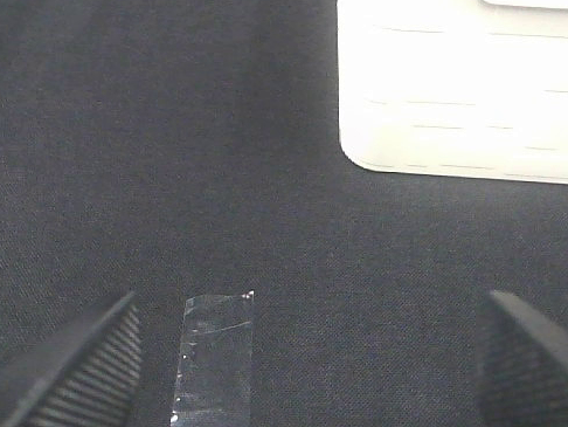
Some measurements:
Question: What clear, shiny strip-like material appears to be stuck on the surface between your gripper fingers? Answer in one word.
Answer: Tape

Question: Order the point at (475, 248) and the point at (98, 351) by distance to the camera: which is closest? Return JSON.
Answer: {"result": "point at (98, 351)"}

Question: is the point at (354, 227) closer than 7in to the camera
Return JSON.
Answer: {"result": false}

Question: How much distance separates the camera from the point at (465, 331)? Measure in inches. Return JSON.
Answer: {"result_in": 14.3}

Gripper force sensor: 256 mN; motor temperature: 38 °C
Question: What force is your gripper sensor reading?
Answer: 256 mN

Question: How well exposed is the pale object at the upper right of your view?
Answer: It is very bright and looks overexposed, with much of its detail washed out.

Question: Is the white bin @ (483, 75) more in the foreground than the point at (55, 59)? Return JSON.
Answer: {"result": true}

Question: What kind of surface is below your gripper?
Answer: It is a flat, dark surface with a woven, fabric-like texture.

